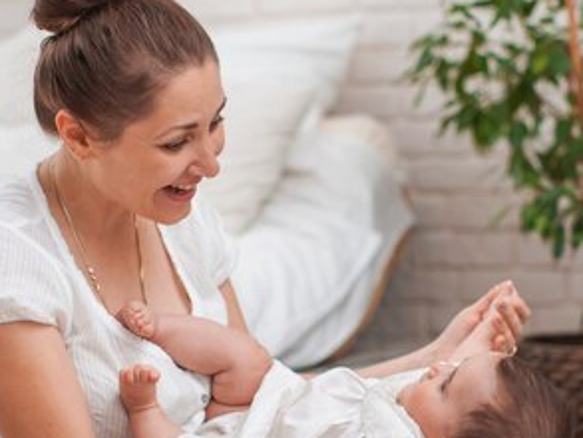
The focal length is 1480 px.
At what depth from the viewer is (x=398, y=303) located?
338 centimetres

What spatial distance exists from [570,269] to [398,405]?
1.56 meters

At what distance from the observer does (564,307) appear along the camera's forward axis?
320cm

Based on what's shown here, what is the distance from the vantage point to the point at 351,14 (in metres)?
3.39

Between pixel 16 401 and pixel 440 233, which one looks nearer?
pixel 16 401

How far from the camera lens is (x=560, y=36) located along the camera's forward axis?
2828 mm

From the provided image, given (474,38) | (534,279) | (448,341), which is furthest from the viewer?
(534,279)

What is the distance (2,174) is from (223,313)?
118cm

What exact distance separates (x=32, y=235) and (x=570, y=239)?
1.46m

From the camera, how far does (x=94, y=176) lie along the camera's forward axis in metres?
1.68

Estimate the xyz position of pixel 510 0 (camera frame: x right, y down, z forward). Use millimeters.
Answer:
(380, -378, 2581)

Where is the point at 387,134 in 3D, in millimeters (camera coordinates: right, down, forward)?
(210, -186, 3265)

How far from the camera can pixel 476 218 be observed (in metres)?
3.29

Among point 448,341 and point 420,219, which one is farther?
point 420,219

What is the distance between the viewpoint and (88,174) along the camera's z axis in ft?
5.59

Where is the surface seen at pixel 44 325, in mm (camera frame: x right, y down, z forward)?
(-264, 114, 1602)

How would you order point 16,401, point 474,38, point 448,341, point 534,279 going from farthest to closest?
point 534,279
point 474,38
point 448,341
point 16,401

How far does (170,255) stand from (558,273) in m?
1.50

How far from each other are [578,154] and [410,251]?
0.81 meters

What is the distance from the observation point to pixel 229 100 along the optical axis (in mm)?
2963

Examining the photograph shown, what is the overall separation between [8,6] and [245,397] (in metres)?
2.25

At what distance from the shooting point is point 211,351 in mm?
1786

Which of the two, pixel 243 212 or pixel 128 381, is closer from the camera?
pixel 128 381
